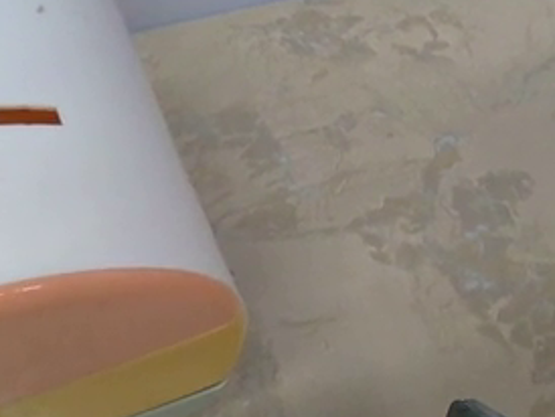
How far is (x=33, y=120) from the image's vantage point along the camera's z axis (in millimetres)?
243

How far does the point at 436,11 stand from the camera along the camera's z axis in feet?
1.941

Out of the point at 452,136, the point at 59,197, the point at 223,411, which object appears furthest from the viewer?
the point at 452,136

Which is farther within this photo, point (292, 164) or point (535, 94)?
point (535, 94)

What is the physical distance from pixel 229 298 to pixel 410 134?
0.968 feet

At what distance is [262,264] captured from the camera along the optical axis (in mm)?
490

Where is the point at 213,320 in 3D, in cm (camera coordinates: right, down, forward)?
(-2.3, 4.1, 28.1)

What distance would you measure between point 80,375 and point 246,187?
256 millimetres

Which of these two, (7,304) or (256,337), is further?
(256,337)

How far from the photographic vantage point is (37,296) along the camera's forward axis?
0.214 metres

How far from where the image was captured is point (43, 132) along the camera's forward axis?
9.55 inches

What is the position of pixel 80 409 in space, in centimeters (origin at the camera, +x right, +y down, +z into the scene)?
(-7.9, 8.1, 30.7)

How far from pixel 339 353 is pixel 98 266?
0.270 metres

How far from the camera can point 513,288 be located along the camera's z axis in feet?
1.643

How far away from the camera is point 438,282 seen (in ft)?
1.631

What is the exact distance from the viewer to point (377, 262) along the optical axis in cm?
49.9

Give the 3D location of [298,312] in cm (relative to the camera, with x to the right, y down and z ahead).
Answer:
(1.3, 6.4, 47.8)

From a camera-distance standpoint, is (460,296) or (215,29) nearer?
(460,296)

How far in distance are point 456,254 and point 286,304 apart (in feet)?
0.381

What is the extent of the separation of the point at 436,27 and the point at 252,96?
0.149 metres

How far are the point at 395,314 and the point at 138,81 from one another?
0.246 m

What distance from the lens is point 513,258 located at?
510 millimetres

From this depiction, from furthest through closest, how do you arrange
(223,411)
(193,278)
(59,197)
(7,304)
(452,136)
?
(452,136) > (223,411) > (193,278) > (59,197) > (7,304)
